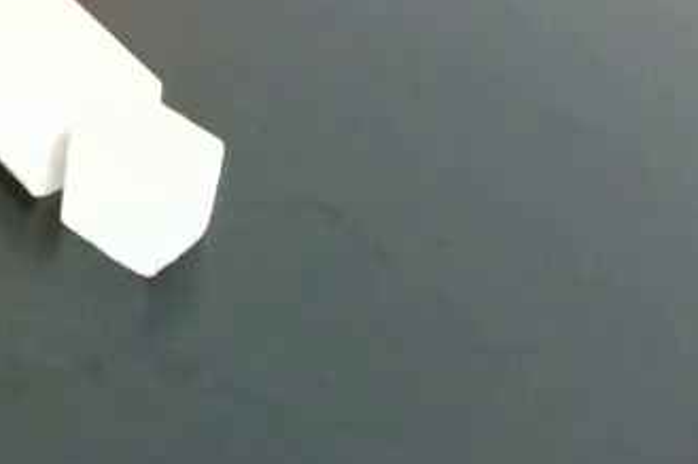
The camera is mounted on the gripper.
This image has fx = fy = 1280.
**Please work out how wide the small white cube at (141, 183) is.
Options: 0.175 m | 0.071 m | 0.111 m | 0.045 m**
0.045 m

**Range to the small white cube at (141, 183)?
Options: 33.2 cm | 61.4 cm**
33.2 cm

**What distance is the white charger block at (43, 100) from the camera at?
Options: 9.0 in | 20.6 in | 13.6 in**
13.6 in

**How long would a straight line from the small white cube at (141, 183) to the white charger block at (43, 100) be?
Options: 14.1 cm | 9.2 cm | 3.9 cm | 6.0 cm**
3.9 cm

